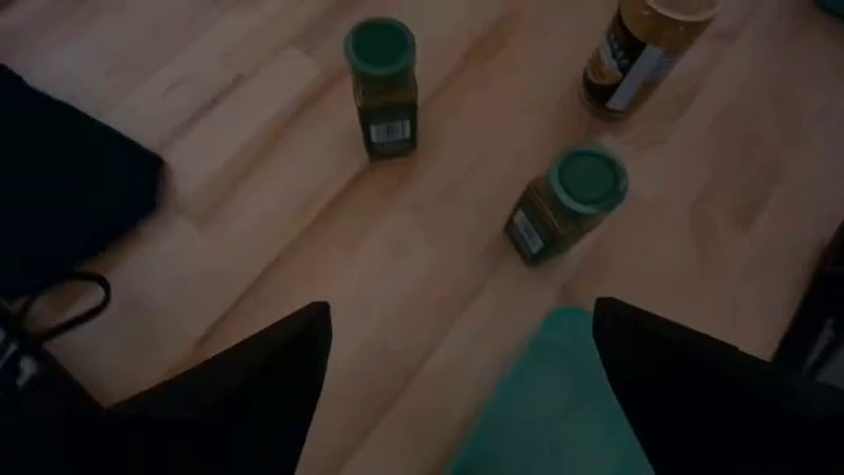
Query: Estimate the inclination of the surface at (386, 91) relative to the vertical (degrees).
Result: 2°
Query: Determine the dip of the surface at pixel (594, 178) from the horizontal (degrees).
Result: 2°
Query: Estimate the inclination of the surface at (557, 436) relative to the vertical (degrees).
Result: 90°
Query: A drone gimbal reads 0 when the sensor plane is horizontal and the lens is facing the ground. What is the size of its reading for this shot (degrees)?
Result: 17°
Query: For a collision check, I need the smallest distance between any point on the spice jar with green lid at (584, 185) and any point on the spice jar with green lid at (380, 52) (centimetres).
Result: 9.3 centimetres
